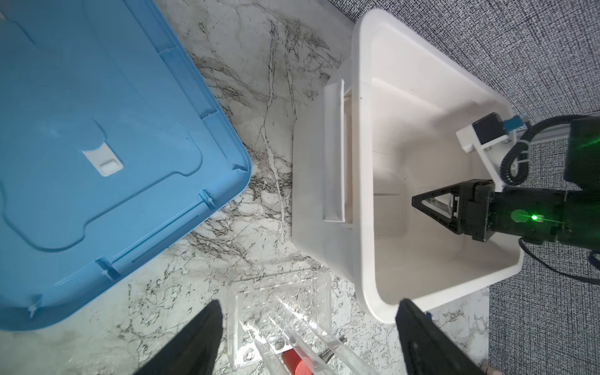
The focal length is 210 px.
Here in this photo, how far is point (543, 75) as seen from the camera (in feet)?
1.59

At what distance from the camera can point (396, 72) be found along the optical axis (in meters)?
0.23

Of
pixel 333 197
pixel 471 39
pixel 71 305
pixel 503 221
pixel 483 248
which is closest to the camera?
pixel 333 197

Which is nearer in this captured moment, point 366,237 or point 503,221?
point 366,237

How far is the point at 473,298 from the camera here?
0.57 m

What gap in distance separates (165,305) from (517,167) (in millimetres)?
446

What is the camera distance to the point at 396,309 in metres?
0.16

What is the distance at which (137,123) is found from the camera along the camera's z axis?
0.22 meters

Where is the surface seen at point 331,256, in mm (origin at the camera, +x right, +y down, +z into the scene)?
(23, 57, 201)

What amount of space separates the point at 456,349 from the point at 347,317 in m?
0.32

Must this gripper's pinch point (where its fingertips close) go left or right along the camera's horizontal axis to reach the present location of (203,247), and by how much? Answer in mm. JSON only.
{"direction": "left", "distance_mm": 124}

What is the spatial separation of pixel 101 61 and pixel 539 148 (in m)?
1.02

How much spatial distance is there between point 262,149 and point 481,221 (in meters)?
0.29

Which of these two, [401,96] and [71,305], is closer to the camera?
[71,305]

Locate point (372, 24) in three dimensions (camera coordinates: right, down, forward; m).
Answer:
(0.051, -0.125, 0.166)

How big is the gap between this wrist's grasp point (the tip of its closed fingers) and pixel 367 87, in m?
0.15

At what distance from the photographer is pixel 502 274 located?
0.868 feet

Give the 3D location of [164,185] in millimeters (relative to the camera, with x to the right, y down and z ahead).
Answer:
(-156, -7, 227)

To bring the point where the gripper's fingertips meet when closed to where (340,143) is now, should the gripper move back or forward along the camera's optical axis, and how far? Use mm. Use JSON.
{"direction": "forward", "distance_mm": 51}

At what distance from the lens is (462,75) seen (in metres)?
0.24

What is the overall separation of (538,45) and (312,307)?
64.8 cm

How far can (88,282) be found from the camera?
194mm

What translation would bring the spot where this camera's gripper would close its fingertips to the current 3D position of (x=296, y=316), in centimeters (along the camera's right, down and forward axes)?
(-1.7, 11.5, 20.7)

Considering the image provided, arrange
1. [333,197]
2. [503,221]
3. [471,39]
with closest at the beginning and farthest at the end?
[333,197] → [503,221] → [471,39]

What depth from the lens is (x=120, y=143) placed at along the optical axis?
0.21m

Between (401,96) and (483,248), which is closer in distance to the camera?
(401,96)

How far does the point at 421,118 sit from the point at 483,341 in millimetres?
641
